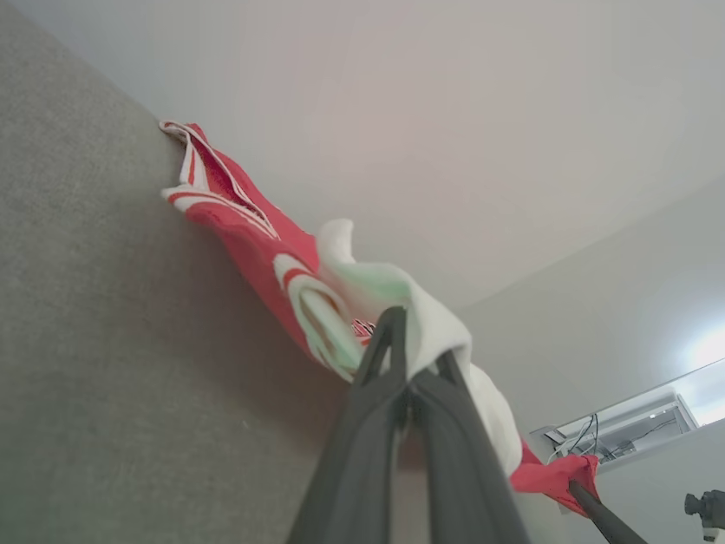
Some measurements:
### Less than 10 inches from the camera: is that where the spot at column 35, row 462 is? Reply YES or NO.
YES

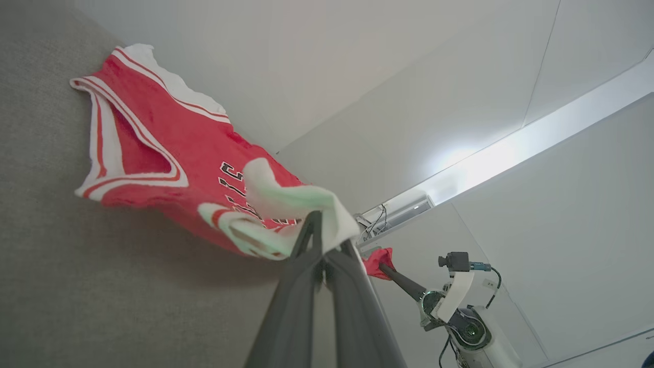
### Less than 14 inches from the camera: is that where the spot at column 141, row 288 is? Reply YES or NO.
YES

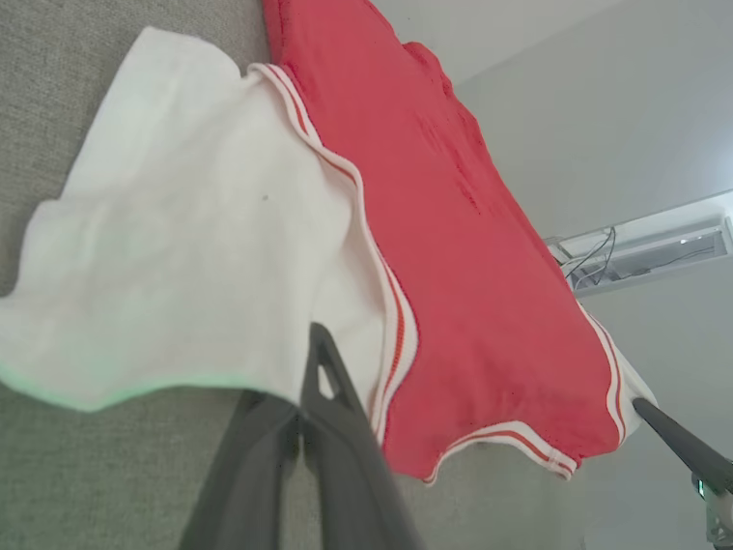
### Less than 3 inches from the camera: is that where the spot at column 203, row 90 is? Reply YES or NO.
NO

